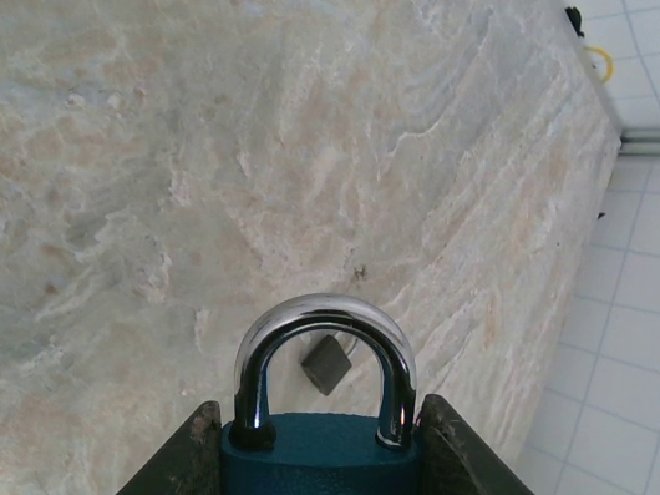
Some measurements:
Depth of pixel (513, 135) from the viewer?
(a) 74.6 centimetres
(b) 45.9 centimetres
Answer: (b) 45.9 centimetres
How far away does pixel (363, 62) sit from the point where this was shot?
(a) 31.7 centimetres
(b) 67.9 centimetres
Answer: (a) 31.7 centimetres
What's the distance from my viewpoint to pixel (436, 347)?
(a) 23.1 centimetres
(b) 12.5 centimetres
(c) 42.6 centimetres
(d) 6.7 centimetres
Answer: (c) 42.6 centimetres
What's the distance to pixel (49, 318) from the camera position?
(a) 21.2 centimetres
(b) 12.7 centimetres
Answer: (a) 21.2 centimetres
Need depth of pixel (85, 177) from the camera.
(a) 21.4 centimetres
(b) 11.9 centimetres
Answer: (a) 21.4 centimetres
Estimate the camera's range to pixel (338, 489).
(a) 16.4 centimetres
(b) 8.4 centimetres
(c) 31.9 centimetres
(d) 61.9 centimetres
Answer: (b) 8.4 centimetres
